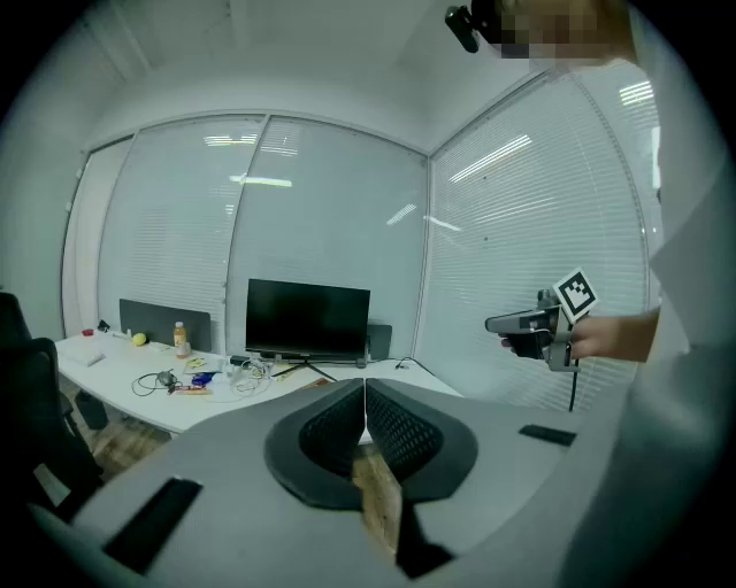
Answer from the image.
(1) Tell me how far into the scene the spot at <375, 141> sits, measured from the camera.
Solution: approx. 1086 mm
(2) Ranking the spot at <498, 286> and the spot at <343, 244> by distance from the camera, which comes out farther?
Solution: the spot at <343, 244>
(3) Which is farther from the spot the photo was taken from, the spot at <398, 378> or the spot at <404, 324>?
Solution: the spot at <404, 324>
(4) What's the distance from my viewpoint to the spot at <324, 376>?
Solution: approx. 835 mm
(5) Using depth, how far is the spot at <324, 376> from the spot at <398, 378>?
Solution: approx. 399 mm
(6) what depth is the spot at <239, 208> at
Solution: approx. 823 mm
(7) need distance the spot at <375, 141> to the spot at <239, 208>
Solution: approx. 1090 mm
